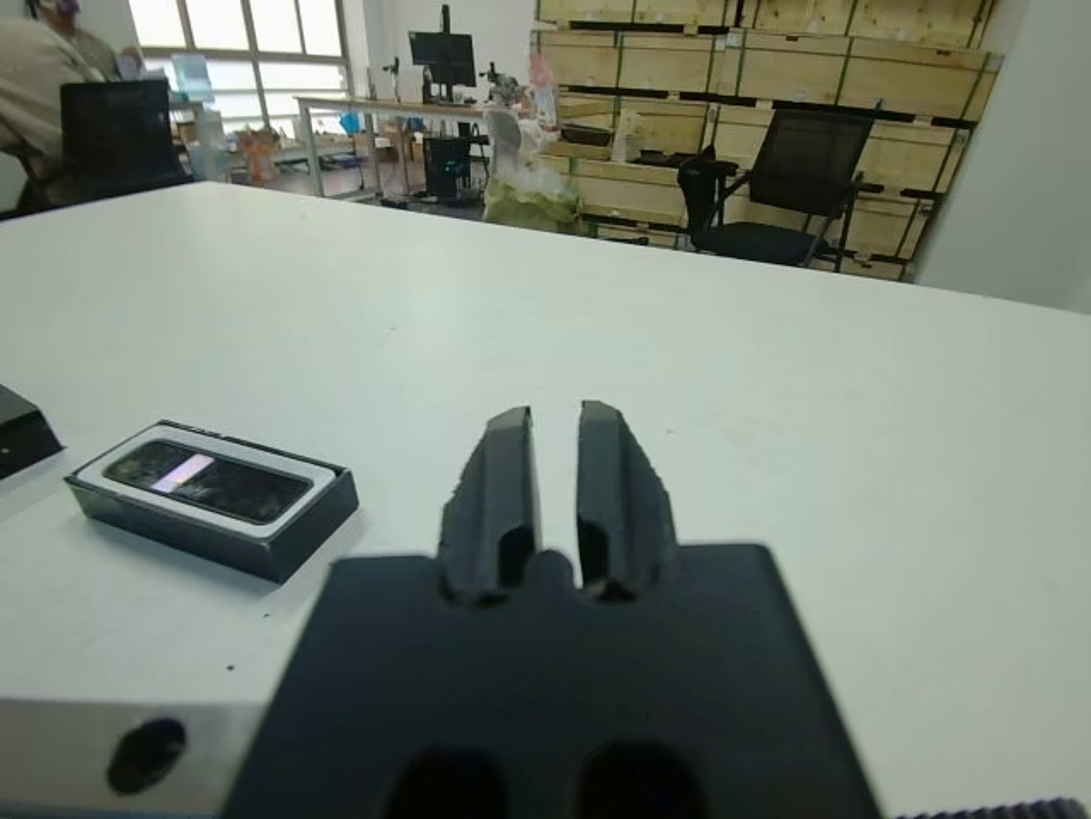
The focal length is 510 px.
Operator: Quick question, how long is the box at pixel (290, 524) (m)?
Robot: around 0.110 m
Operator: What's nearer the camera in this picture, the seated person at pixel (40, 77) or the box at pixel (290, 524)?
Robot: the box
